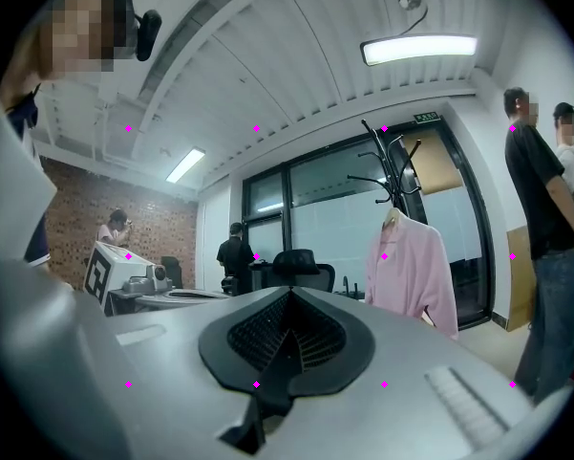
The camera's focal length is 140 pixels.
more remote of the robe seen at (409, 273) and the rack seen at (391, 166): the rack
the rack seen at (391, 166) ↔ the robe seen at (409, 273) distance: 1.5 ft
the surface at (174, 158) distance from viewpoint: 6.8 ft
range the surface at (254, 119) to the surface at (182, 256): 9.6 ft
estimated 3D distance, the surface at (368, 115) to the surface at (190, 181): 10.9 ft
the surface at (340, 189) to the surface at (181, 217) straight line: 10.4 ft
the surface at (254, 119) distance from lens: 5.3 ft
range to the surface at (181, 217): 9.1 ft
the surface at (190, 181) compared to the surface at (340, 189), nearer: the surface at (340, 189)
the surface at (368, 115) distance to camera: 4.3 ft
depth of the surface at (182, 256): 8.9 ft
